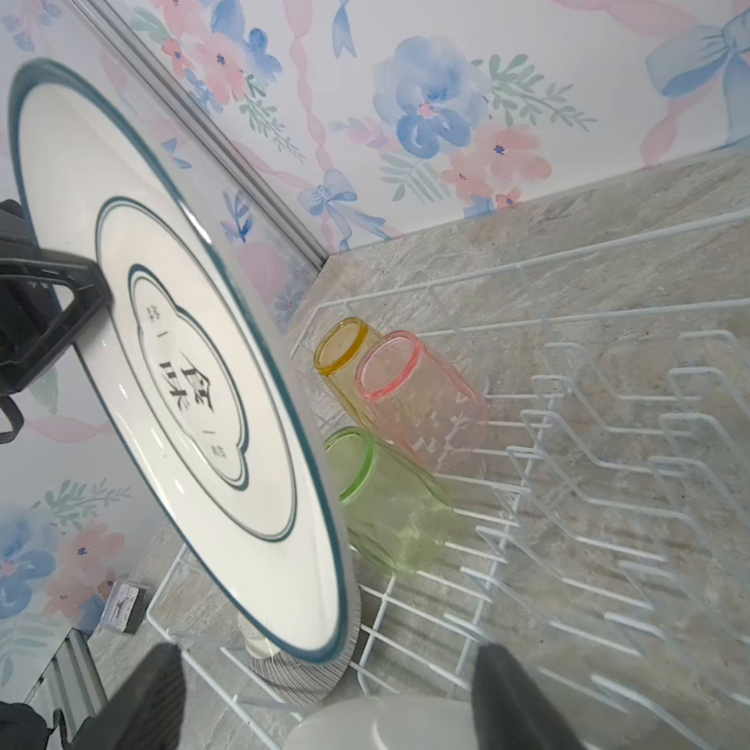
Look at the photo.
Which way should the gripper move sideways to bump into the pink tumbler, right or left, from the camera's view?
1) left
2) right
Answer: 2) right
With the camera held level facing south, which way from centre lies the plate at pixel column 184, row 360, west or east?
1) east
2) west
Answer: 1) east
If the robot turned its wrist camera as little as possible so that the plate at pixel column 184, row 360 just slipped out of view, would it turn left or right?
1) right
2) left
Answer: 1) right
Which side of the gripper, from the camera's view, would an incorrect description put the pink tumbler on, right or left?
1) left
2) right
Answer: 1) left
